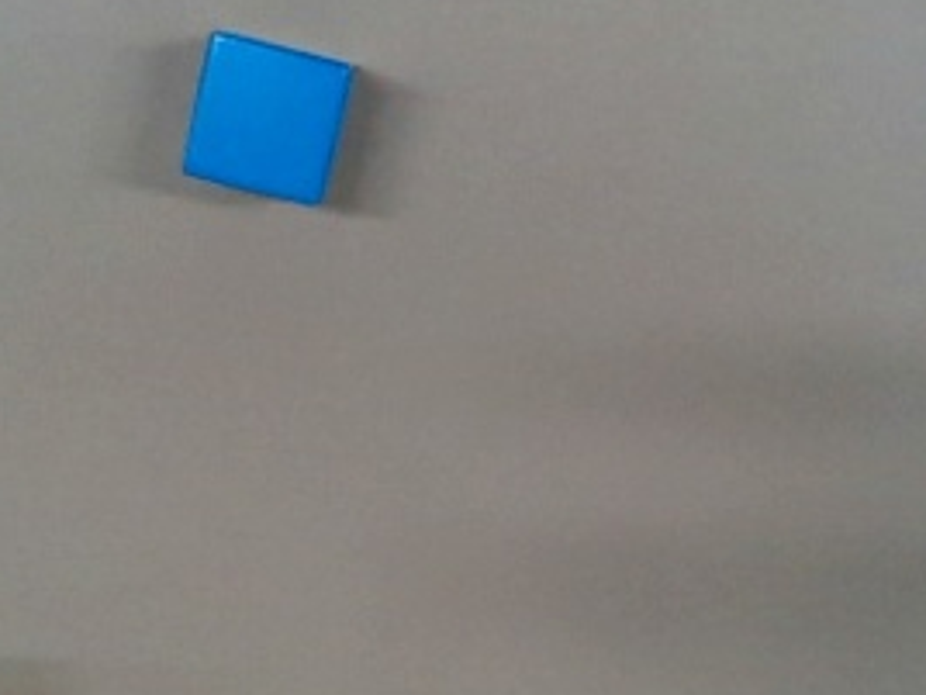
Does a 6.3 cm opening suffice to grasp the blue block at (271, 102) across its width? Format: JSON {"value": true}
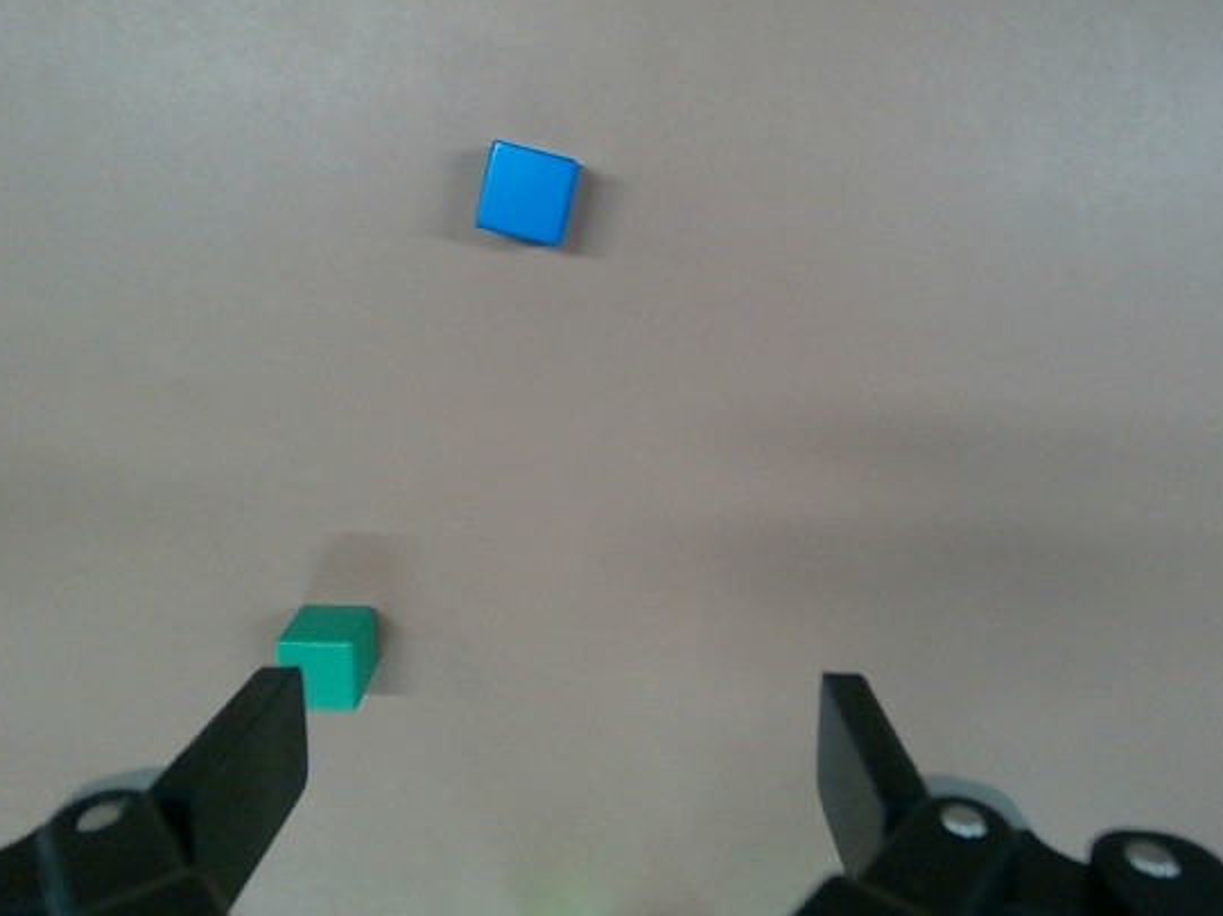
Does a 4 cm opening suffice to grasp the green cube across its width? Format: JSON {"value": false}
